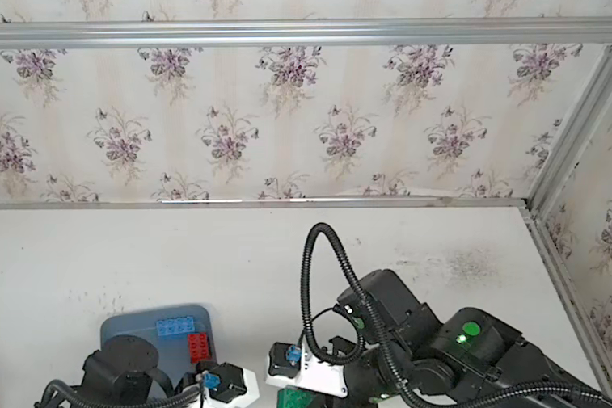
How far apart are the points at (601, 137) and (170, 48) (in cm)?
80.0
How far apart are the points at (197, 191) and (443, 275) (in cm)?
52.6
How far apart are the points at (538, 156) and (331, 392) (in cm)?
82.9
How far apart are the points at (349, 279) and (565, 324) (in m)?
0.688
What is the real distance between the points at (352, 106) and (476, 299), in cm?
43.5
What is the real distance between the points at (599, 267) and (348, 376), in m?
0.718
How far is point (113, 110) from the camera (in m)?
1.124
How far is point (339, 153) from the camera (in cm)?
121.3
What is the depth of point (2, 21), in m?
0.975
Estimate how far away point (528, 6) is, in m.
0.975
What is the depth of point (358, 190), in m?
1.281
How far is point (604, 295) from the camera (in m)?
1.090
